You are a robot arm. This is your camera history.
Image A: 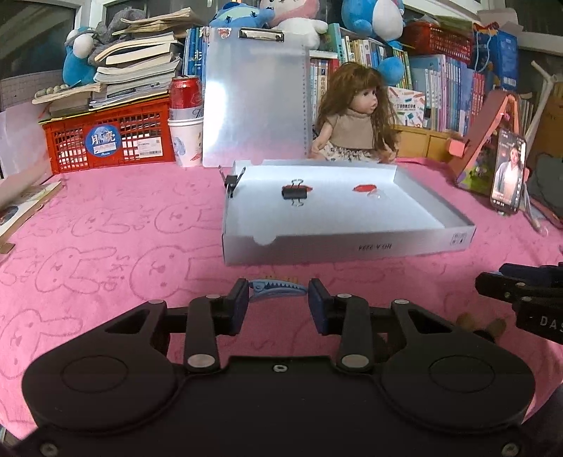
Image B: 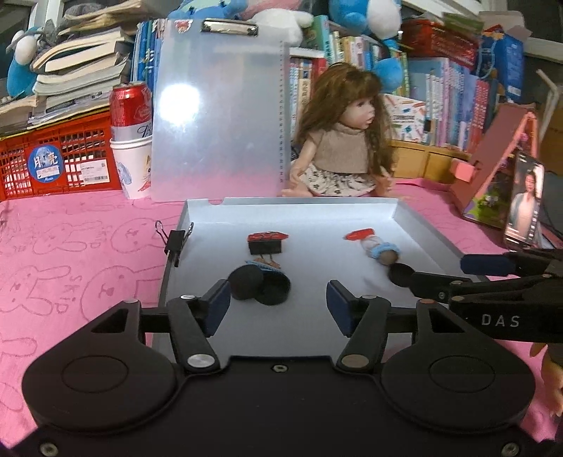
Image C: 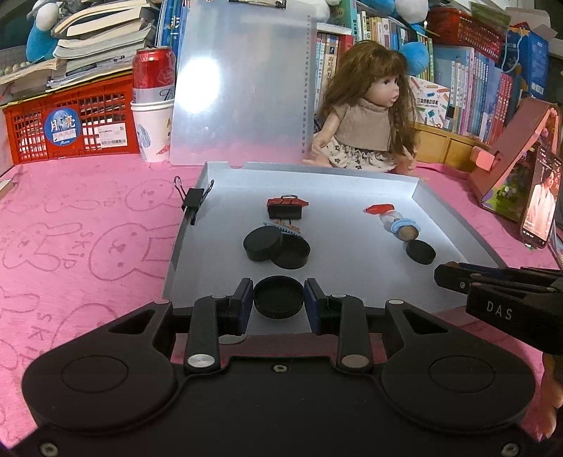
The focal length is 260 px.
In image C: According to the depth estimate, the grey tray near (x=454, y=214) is 27.5 centimeters from the camera.
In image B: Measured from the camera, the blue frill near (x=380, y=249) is 28.1 centimeters away.
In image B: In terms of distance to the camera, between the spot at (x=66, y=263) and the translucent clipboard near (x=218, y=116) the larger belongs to the translucent clipboard near (x=218, y=116).
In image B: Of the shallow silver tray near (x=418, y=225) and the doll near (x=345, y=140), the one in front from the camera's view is the shallow silver tray.
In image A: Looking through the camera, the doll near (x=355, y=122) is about 50.4 centimeters away.
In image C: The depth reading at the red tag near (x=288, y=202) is 27.5 centimeters.
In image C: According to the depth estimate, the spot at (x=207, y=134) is 36.9 centimeters from the camera.
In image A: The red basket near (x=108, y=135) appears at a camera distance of 49.2 centimeters.
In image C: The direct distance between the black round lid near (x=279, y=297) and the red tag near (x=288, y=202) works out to 13.2 centimeters.
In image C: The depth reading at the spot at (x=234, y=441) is 3.5 centimeters.
